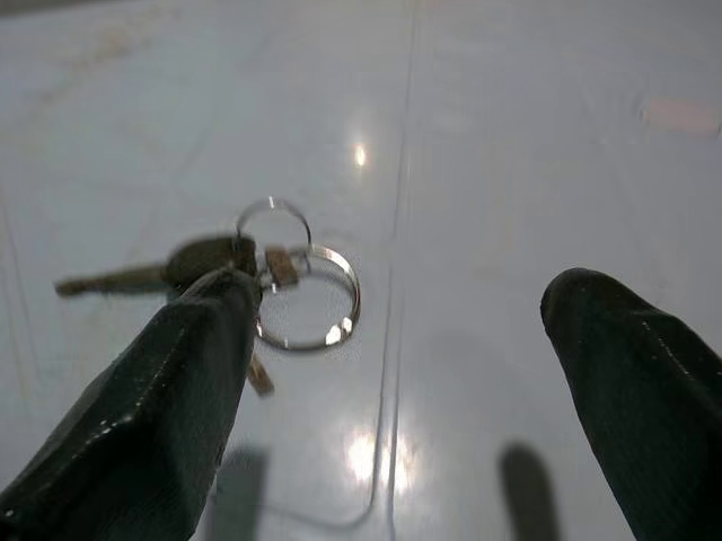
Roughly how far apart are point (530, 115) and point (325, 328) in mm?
205

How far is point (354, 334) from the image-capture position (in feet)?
0.543

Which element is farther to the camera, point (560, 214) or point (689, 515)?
point (560, 214)

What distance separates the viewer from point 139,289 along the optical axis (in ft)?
0.570

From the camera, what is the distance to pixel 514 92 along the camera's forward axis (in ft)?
1.002

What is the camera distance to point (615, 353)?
0.076m

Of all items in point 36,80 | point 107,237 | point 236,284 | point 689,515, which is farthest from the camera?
point 36,80

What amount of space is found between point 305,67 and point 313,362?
0.769ft

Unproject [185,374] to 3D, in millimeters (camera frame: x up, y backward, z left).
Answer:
(-16, -65, 25)

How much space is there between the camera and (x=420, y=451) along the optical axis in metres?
0.139

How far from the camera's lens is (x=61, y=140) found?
0.799 feet

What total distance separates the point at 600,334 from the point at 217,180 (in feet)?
0.620

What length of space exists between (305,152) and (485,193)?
96 mm

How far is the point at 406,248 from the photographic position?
0.197 m

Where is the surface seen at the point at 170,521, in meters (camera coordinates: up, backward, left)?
(-0.037, -0.064, 0.026)

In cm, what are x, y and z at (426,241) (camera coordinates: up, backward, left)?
(0.8, -20.1, -3.0)

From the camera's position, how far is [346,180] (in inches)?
8.97

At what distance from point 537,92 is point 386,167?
5.61 inches

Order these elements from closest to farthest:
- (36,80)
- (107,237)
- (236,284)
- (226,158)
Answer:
(236,284), (107,237), (226,158), (36,80)

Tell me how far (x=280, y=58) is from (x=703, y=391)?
12.90 inches

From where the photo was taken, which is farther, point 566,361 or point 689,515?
point 566,361

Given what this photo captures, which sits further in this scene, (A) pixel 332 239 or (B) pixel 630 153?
(B) pixel 630 153

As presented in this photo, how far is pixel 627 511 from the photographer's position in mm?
74
